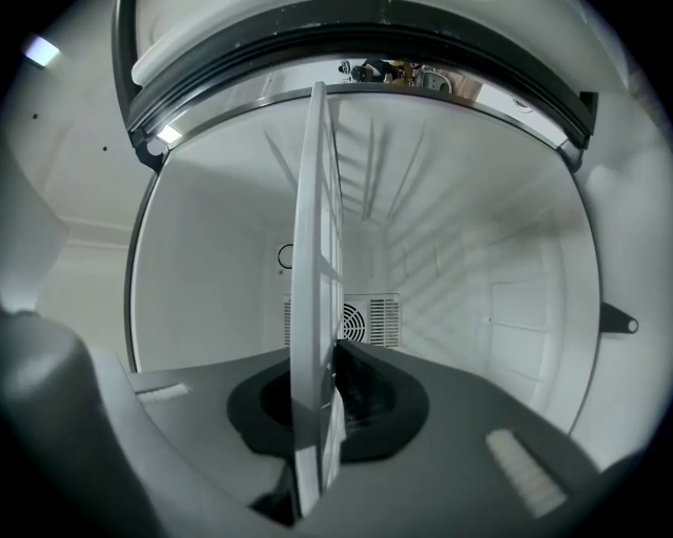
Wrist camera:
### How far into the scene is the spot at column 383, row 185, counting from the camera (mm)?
170

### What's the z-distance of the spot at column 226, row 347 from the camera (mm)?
176

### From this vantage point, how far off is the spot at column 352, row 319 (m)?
0.257

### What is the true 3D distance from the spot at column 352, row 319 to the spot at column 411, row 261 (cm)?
14.6

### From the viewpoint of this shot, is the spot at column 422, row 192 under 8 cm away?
no

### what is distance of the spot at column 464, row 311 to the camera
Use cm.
24.1

